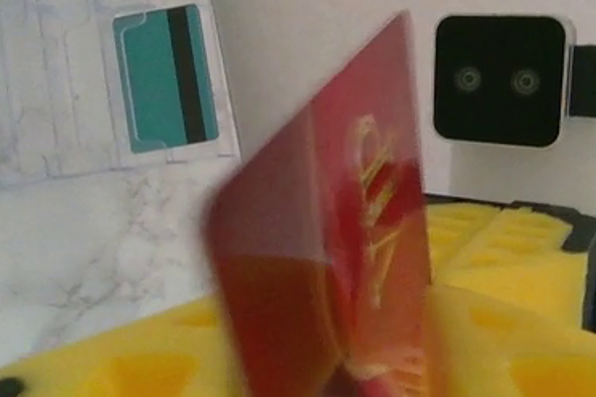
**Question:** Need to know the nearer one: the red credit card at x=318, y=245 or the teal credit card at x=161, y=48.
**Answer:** The red credit card.

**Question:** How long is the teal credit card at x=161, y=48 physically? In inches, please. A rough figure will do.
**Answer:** Around 3 in.

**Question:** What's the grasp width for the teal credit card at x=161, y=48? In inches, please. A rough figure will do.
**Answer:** Around 2 in.

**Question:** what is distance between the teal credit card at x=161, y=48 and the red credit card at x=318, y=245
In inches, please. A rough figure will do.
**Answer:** Around 13 in.

